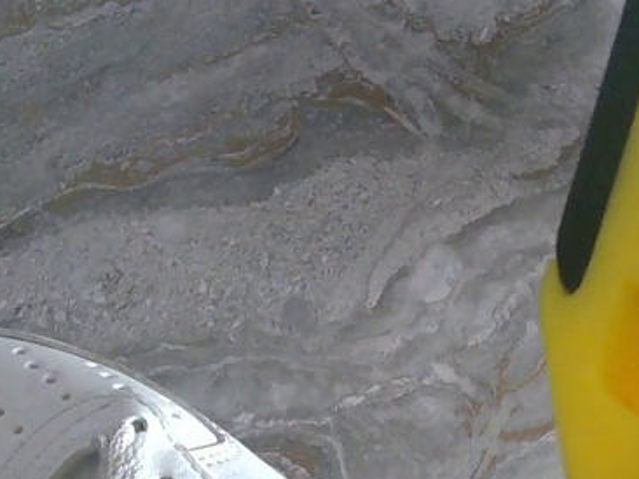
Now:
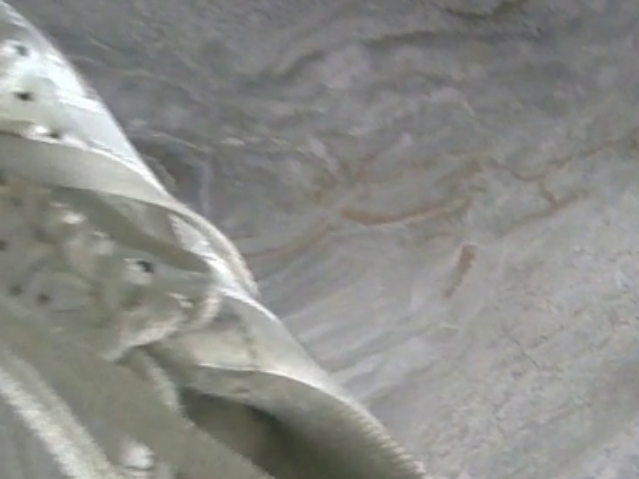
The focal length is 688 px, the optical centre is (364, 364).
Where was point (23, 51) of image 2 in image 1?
[143, 425]
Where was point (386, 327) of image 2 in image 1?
out of view
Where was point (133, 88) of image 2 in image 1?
[225, 380]
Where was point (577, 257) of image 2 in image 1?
out of view
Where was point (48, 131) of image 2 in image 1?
out of view
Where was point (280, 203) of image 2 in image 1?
[430, 452]
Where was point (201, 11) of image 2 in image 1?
[268, 271]
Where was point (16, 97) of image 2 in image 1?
out of view
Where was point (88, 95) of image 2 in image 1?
[219, 438]
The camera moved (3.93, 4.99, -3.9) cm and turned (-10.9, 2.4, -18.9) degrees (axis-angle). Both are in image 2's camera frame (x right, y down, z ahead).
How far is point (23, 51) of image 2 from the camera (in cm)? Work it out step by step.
In image 1: (143, 425)
Lens distortion: small
With the camera's turn undone = (143, 425) rotated by (10.9, -2.4, 18.9) degrees = (122, 214)
Shift in y = 214 − 51 = 163 px
Pixels from centre = 214 − 364 = -150 px
Depth = (focal length × move down − pixels from centre × move ahead) / shift = (688 × 4.99 − (-150) × (-3.9)) / 163 = (3433.12 − 585) / 163 = 2848.12 / 163 = 17.5 cm
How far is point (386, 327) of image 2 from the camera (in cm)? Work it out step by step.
In image 1: out of view, so can't triangulate
Depth ≈ 25.4 cm
